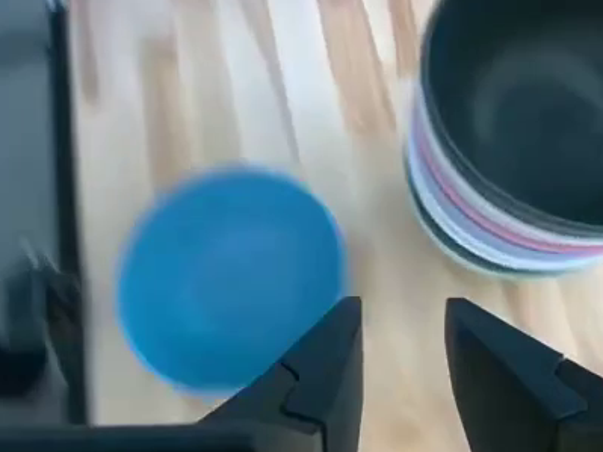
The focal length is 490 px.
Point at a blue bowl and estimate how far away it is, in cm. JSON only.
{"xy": [231, 272], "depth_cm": 36.8}
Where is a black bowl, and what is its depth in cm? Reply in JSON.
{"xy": [602, 86], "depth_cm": 27.7}
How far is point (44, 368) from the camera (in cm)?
36.2
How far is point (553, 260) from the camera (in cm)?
25.5
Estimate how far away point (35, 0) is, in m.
0.459
